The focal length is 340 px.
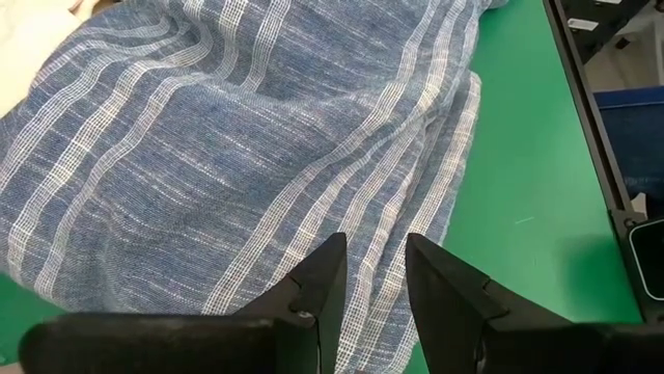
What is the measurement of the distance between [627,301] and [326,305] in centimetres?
21.2

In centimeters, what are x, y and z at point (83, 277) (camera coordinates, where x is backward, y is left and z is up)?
(-14.1, 10.6, -3.7)

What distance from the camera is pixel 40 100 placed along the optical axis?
0.141 metres

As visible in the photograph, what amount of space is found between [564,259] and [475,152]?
0.082m

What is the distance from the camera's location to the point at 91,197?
0.454 ft

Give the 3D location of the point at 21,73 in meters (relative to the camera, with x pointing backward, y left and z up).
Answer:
(-0.204, 0.192, 0.072)

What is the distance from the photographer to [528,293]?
7.24 inches

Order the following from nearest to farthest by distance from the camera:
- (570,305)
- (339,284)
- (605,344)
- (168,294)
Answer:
(605,344) → (339,284) → (168,294) → (570,305)

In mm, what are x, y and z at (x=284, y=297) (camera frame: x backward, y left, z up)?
(-64, 10, -21)

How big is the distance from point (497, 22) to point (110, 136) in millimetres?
303

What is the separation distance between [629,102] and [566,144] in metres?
0.374

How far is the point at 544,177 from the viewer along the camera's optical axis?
0.221m

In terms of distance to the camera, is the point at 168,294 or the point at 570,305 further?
the point at 570,305

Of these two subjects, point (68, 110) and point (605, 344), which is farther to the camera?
point (68, 110)

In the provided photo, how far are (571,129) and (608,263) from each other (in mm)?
100

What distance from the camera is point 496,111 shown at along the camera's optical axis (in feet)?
0.791

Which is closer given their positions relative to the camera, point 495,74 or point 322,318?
point 322,318

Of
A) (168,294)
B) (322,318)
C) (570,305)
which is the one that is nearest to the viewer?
(322,318)

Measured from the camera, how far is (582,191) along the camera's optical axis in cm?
22.0

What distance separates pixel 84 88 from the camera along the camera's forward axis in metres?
0.147

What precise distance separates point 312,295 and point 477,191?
17.3cm

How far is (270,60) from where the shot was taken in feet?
0.585

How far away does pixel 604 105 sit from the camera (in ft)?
1.629
